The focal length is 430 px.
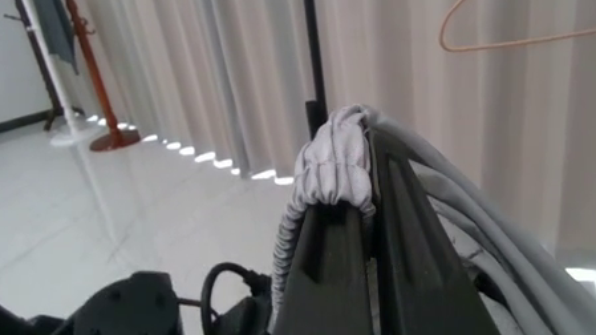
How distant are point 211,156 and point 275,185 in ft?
2.03

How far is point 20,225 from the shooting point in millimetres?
2339

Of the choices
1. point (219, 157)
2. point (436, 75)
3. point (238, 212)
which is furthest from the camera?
point (219, 157)

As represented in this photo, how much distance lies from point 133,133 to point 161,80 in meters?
0.77

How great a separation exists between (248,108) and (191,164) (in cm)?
62.9

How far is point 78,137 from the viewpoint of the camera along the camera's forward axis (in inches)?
135.16

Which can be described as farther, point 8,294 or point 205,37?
point 205,37

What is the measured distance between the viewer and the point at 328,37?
1.67 metres

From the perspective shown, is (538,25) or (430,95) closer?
(538,25)

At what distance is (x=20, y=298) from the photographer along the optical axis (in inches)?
69.86

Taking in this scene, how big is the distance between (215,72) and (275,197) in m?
0.69

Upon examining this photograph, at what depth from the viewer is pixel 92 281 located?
1745 millimetres

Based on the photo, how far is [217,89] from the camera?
2.22 meters

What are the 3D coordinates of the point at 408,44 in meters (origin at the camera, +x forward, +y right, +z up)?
(1.442, 0.375, 0.420)

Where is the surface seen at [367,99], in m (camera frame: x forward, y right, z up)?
(1.588, 0.257, 0.255)

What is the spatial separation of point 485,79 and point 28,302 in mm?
1861

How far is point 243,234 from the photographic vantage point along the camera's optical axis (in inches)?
72.95

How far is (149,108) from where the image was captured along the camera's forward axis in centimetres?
294.7

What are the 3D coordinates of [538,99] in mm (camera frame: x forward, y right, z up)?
(1195, 693, 198)

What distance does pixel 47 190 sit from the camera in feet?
8.72

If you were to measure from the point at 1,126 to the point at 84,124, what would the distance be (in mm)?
952

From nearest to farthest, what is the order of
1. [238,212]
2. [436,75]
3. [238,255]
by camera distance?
[436,75] → [238,255] → [238,212]

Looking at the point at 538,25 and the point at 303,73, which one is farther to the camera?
the point at 303,73
